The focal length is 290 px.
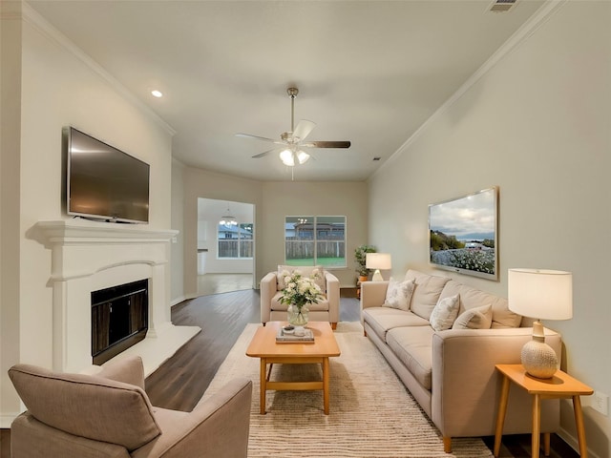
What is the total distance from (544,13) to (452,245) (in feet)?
7.05

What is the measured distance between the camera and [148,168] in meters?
3.66

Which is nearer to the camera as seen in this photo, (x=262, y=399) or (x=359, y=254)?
(x=262, y=399)

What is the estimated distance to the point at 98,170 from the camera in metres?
2.76

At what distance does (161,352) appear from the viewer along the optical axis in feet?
11.0

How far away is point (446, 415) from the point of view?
1.83 m

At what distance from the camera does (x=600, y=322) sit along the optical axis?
5.59 feet

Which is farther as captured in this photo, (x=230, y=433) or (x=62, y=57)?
(x=62, y=57)

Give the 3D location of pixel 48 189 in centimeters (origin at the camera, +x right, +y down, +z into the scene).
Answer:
(-206, -32, 230)

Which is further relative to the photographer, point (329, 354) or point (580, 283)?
point (329, 354)

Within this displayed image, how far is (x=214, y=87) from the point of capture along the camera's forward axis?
9.99 feet

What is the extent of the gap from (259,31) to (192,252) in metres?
5.04

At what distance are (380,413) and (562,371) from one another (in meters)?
1.26

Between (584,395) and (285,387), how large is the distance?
193 cm

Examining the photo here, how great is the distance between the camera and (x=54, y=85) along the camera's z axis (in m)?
2.35

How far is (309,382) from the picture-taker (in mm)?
2502

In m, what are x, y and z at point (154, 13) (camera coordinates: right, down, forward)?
(-1.09, -1.55, 2.08)

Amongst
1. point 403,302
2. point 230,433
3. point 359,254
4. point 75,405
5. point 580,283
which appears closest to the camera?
point 75,405

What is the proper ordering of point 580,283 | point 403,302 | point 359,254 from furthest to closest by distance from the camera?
1. point 359,254
2. point 403,302
3. point 580,283

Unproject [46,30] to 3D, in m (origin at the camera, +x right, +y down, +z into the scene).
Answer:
(-2.00, -1.54, 2.22)

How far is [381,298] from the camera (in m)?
4.00

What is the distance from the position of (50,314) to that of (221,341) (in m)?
1.94

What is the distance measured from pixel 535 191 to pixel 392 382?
2040 millimetres
